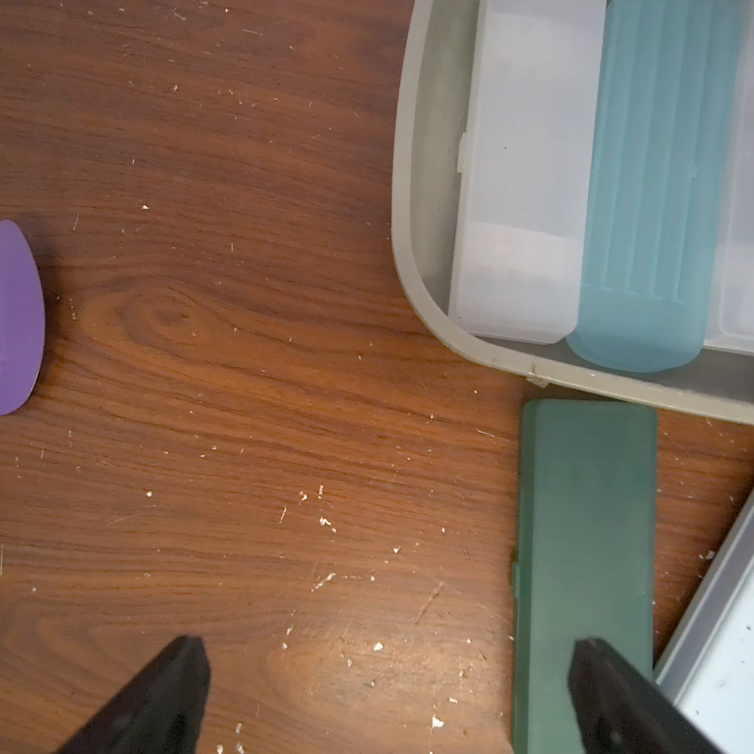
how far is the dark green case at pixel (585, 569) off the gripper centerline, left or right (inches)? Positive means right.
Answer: 4.3
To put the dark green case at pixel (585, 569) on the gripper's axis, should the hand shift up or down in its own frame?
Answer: down
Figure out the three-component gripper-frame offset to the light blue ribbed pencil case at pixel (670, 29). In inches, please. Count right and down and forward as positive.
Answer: (6.4, -5.9, 9.6)
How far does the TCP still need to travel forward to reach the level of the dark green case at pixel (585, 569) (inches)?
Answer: 4.2
